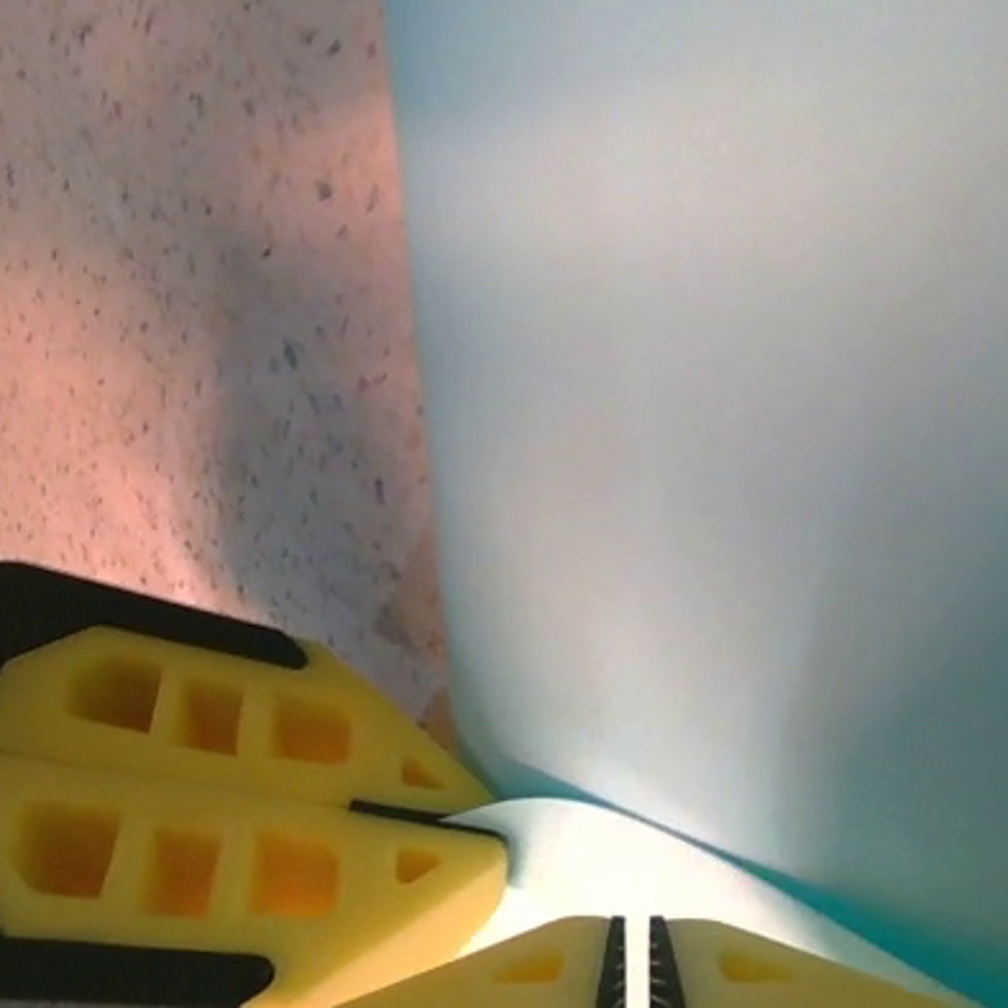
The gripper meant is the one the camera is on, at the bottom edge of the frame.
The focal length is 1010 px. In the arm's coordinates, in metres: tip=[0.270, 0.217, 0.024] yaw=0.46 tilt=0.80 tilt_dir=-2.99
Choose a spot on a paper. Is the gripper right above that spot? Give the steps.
Paper: at (876, 405)
Where the gripper would land: (759, 890)
Gap right in the picture ≈ 0.013 m
Gap up in the picture ≈ 0.051 m
Picture right, in the arm's axes = (cos(yaw), sin(yaw)) = (cos(0.46), sin(0.46)) = (0.896, 0.444)
Picture up, in the arm's axes = (-sin(yaw), cos(yaw)) = (-0.444, 0.896)
Move = gap right × picture right + gap up × picture up = 0.013 × (0.896, 0.444) + 0.051 × (-0.444, 0.896) = (-0.011, 0.051) m
New position = tip + move = (0.270, 0.217) + (-0.011, 0.051) = (0.259, 0.268) m
Distance to move = √((-0.011)² + 0.051²) = 0.052 m
Lined up (within 0.02 m)? 0.052 ≥ 0.02, so no
